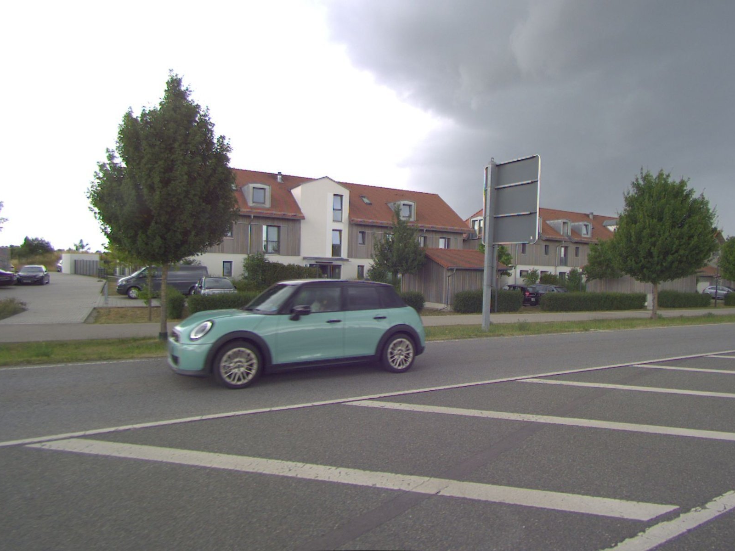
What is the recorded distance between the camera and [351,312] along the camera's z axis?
687 centimetres

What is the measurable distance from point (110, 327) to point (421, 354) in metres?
11.5

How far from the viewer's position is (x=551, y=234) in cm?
5108

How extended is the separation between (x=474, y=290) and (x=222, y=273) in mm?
19131

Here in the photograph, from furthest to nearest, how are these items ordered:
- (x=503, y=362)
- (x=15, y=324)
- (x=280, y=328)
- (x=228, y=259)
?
1. (x=228, y=259)
2. (x=15, y=324)
3. (x=503, y=362)
4. (x=280, y=328)

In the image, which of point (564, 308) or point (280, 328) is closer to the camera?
point (280, 328)

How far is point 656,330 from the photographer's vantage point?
13.5 m

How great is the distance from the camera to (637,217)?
2300cm

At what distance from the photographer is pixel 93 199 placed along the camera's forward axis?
10882 mm

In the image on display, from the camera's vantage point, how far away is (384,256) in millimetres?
28070

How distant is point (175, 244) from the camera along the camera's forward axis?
12.2 metres

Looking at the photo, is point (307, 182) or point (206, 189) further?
point (307, 182)

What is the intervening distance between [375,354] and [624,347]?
6.29m

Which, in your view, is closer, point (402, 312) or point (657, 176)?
point (402, 312)

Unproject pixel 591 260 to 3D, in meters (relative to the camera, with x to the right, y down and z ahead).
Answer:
(18.34, -1.19, 36.93)

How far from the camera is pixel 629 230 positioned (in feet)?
75.3

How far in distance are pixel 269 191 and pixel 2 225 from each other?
80.9 feet

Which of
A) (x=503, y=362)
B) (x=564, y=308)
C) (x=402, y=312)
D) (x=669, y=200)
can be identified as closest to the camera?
(x=402, y=312)

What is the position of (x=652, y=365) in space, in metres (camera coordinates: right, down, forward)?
(5.11, 1.55, 8.09)

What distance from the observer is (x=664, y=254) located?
2204 cm

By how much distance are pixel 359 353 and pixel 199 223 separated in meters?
7.39

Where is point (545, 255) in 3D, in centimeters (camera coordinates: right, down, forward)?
(2020, -215, 5143)

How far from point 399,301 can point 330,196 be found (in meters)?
31.4
